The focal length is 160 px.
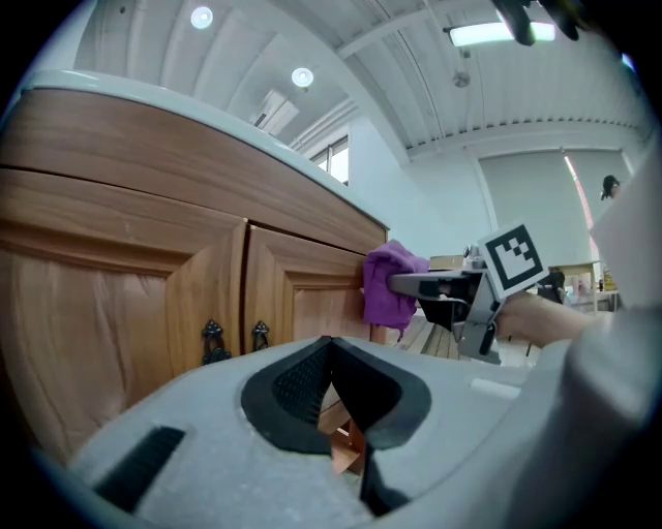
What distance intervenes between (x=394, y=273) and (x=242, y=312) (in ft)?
0.622

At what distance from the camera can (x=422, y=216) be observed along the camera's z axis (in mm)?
2151

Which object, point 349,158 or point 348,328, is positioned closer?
point 348,328

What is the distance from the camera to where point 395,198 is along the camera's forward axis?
97.09 inches

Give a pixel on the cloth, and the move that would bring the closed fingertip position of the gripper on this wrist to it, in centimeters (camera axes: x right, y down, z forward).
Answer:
[385,284], offset (7.1, -2.0, 11.0)

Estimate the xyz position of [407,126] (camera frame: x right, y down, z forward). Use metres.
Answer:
(1.205, -2.157, 1.878)

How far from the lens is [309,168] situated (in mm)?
170

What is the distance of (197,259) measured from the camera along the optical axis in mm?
88

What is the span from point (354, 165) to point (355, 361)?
3.834 meters

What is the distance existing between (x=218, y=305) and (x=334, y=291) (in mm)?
135

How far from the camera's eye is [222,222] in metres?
0.102

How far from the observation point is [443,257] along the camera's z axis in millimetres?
1885

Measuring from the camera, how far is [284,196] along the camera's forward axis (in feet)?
0.479

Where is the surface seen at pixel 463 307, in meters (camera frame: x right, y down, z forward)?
(0.172, 0.059, 0.163)

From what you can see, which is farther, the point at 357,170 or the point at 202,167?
the point at 357,170

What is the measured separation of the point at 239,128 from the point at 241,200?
7.5 cm

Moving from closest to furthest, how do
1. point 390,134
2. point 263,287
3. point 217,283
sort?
point 217,283 → point 263,287 → point 390,134

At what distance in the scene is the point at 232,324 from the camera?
0.333 ft
